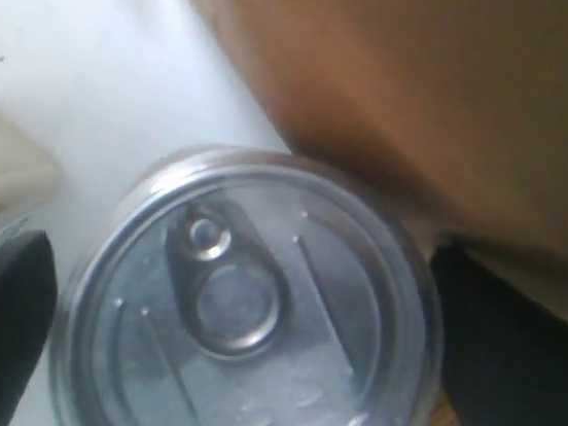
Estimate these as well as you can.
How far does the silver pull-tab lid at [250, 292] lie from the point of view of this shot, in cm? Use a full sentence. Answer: The silver pull-tab lid at [250, 292] is at a depth of 9 centimetres.
